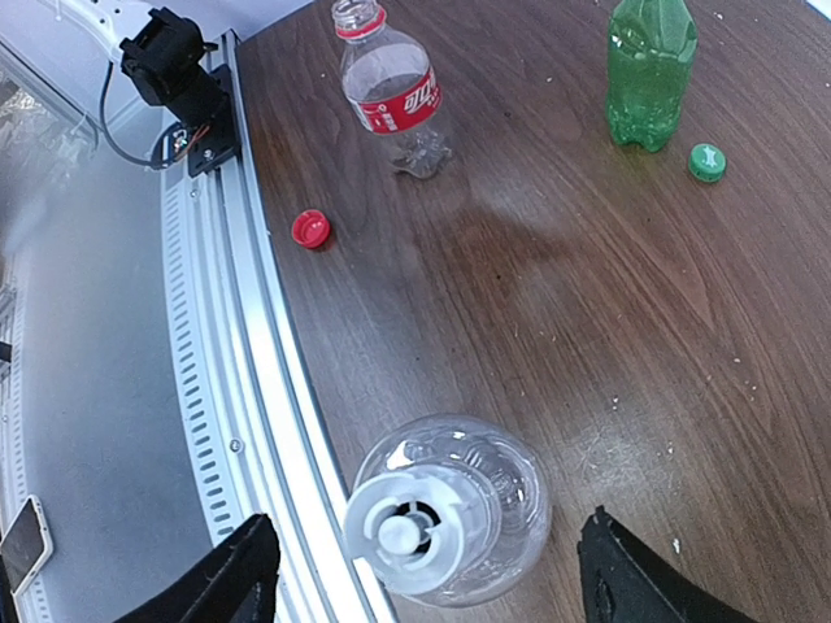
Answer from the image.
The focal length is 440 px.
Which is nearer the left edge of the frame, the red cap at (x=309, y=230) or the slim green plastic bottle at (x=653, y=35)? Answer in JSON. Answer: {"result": "the red cap"}
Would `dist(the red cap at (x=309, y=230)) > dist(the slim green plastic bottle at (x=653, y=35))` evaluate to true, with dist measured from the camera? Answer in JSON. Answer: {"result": "yes"}
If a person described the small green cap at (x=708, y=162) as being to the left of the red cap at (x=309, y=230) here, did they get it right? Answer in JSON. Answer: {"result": "no"}
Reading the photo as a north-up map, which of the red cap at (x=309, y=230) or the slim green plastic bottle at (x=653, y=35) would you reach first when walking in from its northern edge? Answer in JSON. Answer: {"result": "the slim green plastic bottle"}
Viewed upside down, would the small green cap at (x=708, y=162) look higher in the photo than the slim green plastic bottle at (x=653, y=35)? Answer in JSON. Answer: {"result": "yes"}
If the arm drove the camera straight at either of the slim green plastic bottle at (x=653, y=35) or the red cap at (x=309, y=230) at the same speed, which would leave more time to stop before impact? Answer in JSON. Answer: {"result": "the red cap"}
